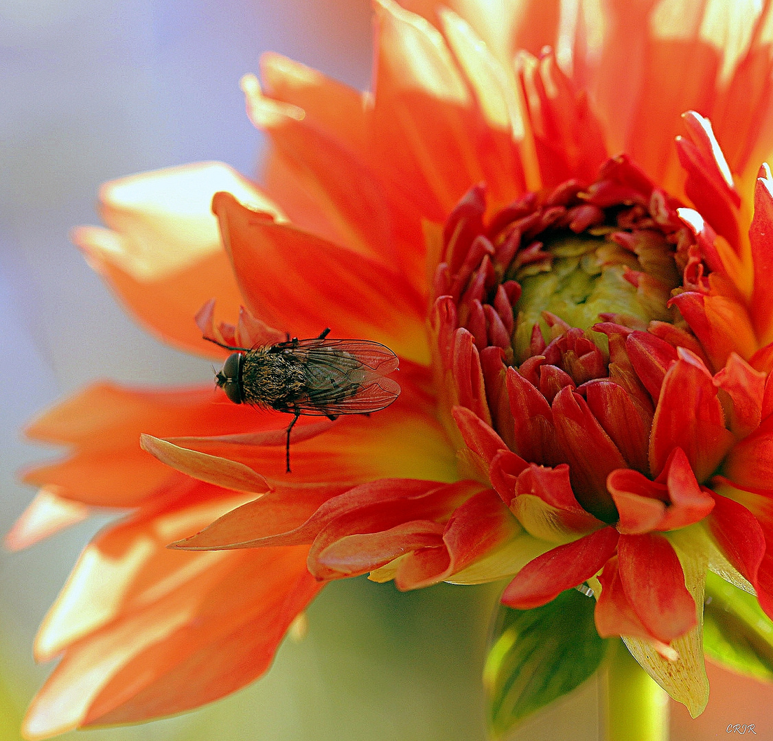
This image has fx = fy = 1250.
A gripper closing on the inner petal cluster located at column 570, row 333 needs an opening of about 0.7 inches.
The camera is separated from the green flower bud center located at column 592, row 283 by 2.6 inches.
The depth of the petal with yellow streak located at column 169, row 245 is 2.9 inches.
